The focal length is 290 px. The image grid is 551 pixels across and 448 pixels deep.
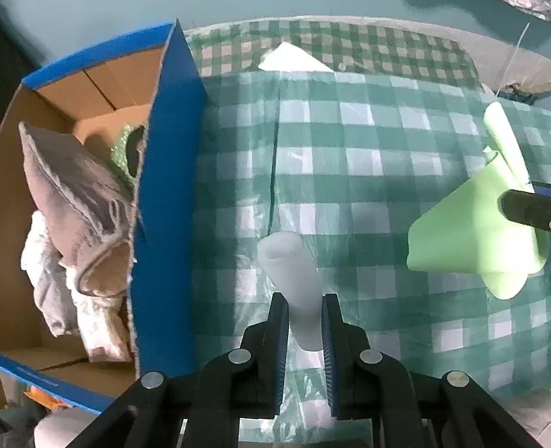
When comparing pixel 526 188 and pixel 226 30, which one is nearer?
pixel 526 188

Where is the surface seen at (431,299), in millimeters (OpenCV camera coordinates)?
(146, 72, 234)

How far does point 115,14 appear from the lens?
57.5 cm

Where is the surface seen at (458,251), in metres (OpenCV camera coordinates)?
(0.110, 0.017, 0.147)

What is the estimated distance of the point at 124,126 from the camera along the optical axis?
275 mm

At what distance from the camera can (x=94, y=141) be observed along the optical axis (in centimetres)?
29.8

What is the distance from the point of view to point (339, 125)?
282mm

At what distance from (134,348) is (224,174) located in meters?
0.185

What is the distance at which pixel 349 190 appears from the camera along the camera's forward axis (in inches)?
10.41

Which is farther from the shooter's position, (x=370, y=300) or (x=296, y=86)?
(x=296, y=86)

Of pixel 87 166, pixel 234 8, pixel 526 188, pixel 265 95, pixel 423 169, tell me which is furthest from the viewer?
pixel 234 8

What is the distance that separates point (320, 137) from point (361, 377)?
0.814 feet

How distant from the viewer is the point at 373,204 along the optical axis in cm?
26.0

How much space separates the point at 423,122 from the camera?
0.279 metres

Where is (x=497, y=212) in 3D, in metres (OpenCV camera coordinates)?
(0.128, -0.007, 0.129)

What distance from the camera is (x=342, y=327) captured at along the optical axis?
93 mm

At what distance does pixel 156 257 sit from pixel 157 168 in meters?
0.059

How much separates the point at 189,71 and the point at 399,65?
71.5 centimetres

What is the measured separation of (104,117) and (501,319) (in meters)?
0.528

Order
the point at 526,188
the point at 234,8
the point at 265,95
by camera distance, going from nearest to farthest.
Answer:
the point at 526,188 → the point at 265,95 → the point at 234,8

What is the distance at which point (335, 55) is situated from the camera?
2.279 ft

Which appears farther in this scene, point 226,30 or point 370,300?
point 226,30

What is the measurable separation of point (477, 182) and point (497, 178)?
0.55 inches
